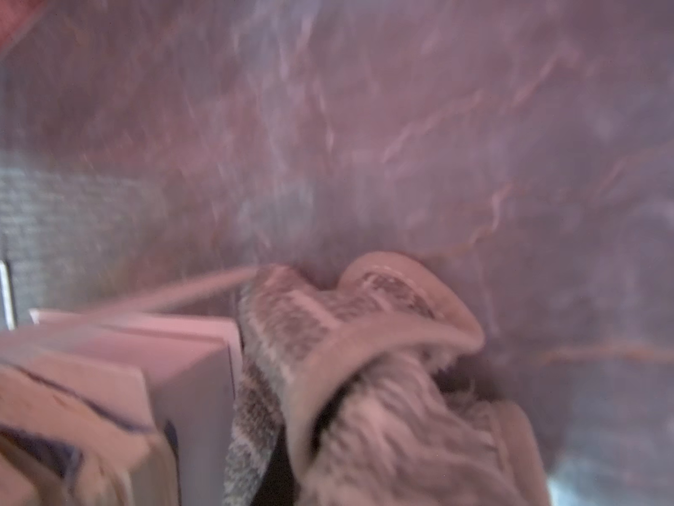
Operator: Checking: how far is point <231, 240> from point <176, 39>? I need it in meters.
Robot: 0.090 meters
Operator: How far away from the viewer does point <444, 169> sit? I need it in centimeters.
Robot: 8.6 centimeters
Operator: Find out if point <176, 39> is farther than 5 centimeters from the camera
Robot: Yes
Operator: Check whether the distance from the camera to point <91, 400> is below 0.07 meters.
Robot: No
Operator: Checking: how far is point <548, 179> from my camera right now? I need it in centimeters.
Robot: 7.7 centimeters
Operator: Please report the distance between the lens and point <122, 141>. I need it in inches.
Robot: 5.7 inches
